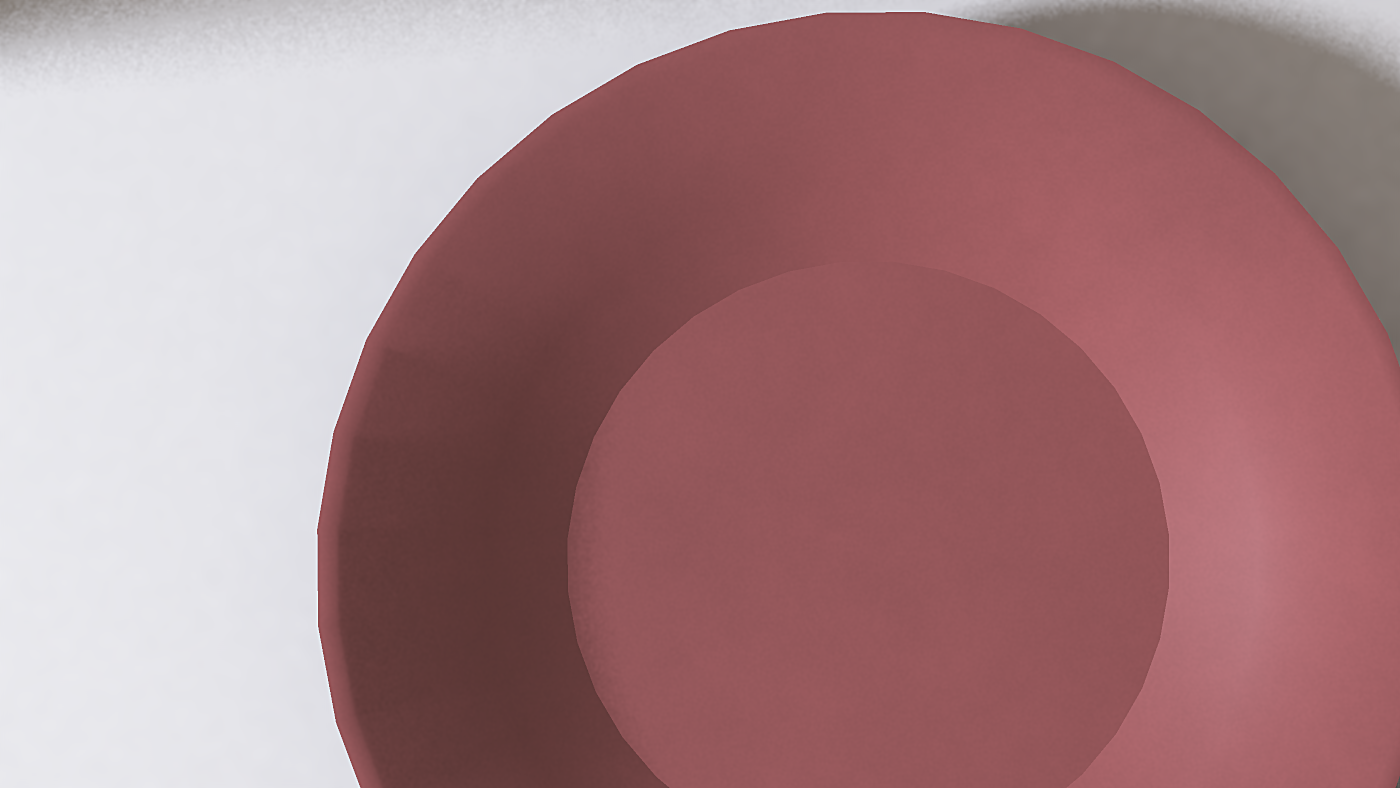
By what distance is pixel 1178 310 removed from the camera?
34.9 cm

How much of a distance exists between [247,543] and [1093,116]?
0.528ft

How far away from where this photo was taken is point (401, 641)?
343 millimetres

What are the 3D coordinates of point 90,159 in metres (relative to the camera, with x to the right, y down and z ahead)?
(-0.106, -0.041, 0.360)

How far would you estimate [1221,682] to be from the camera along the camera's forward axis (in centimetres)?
35.2

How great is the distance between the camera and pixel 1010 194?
0.35 metres

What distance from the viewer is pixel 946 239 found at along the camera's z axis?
13.93 inches

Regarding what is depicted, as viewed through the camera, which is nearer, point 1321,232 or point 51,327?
point 1321,232

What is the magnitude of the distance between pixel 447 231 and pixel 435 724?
8.1 centimetres

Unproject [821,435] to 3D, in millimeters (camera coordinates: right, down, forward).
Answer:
(21, 7, 356)

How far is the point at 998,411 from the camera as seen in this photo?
14.03 inches

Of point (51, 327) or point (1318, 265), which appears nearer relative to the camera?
point (1318, 265)

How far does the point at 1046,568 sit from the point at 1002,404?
2.9 cm

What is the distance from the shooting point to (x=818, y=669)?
1.171ft

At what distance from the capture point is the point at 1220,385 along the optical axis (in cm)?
35.0

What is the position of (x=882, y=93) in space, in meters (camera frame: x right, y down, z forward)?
(0.030, -0.049, 0.342)

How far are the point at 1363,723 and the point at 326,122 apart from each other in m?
0.20

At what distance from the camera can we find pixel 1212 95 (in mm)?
360

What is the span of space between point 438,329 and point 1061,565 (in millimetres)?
113
